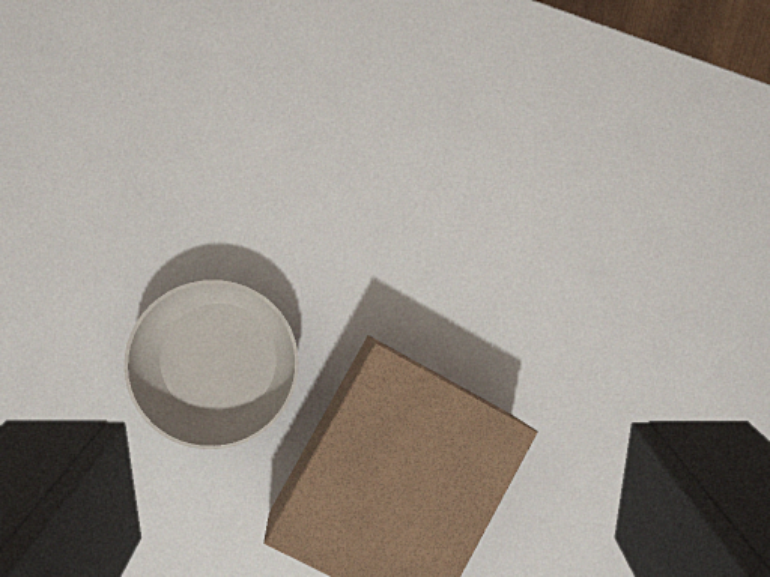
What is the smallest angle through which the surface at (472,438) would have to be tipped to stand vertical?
90 degrees
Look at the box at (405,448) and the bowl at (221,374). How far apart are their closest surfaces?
22 mm
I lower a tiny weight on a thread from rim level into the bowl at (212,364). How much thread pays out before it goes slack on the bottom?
20 mm
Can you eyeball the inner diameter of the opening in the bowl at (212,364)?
83 mm
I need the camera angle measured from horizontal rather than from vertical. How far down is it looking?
83 degrees
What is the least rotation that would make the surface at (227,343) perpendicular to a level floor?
90 degrees
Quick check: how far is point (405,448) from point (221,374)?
108 mm
